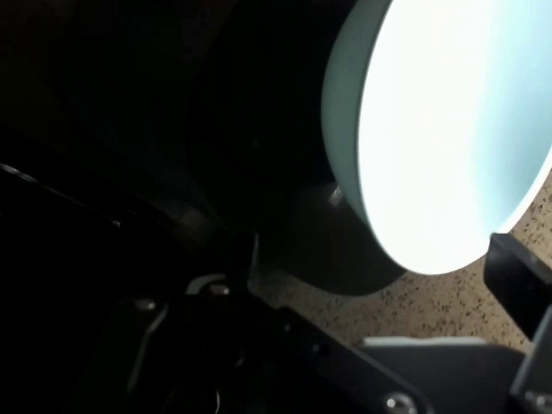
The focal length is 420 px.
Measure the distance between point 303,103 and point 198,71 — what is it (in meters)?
0.065

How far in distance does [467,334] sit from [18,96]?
1.533 ft

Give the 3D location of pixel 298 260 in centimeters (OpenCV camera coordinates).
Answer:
(1.5, 3.6, 28.5)

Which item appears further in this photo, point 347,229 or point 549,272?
point 347,229

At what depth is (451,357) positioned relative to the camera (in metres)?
0.091

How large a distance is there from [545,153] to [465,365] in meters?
0.218

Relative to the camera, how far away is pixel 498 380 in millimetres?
83

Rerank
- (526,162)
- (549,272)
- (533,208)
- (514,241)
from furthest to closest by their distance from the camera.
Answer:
1. (533,208)
2. (526,162)
3. (514,241)
4. (549,272)

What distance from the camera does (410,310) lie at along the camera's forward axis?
1.293 ft

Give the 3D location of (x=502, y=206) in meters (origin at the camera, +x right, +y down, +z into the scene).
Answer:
(0.140, -0.001, 0.255)

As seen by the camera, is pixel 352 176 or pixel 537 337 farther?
pixel 352 176

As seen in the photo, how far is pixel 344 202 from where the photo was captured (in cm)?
29.3

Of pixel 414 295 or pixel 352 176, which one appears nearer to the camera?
pixel 352 176

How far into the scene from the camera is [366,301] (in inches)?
16.51

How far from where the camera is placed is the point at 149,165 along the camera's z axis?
0.294m

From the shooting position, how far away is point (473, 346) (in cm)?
9.5

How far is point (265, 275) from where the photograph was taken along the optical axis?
50.0 centimetres

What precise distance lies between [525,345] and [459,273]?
7.8 cm

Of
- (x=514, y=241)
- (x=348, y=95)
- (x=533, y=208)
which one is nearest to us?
(x=514, y=241)

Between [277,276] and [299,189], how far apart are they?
243mm

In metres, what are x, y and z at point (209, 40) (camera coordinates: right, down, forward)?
(-0.033, -0.083, 0.213)

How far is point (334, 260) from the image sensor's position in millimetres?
306
